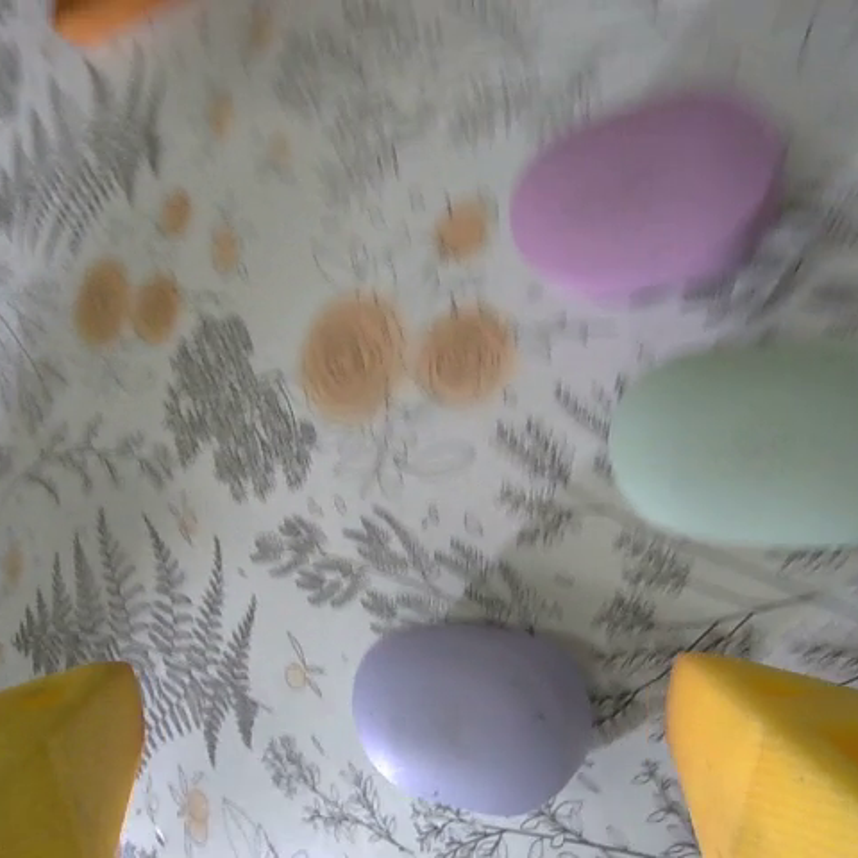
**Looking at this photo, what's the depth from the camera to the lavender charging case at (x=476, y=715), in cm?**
~16.0 cm

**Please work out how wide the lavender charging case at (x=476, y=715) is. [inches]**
~1.7 in

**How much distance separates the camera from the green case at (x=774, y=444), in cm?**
~13.3 cm

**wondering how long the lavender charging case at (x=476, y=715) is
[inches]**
~2.4 in

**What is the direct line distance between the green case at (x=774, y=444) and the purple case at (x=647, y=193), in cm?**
~5.9 cm

